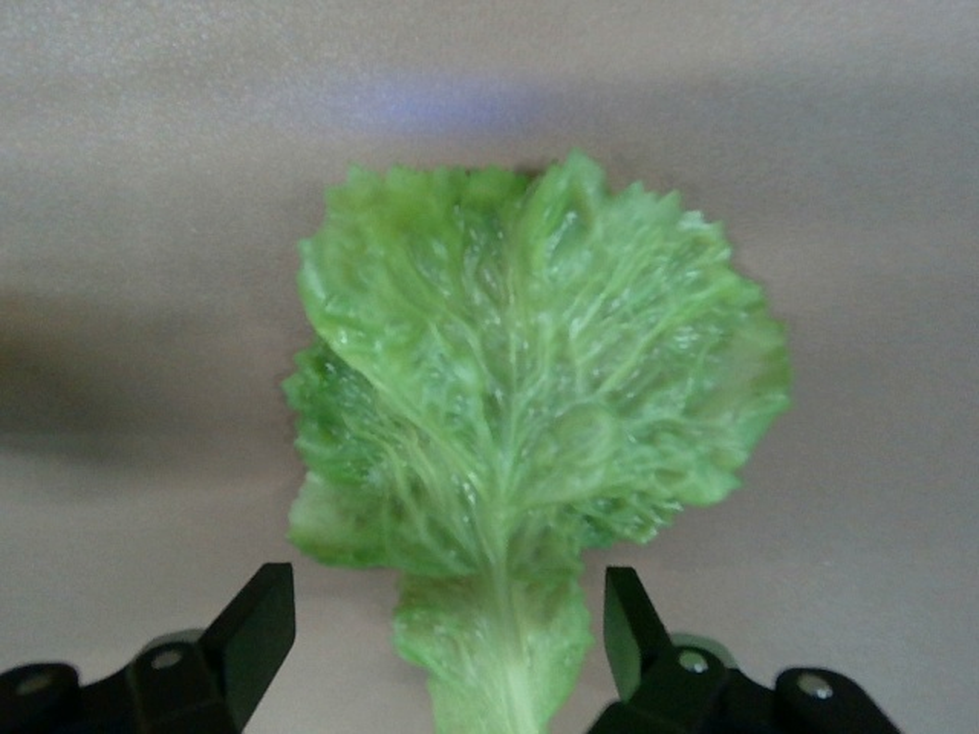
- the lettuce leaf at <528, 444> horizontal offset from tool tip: Right by 1.8 centimeters.
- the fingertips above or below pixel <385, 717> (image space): Above.
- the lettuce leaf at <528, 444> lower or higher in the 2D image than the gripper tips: Higher.
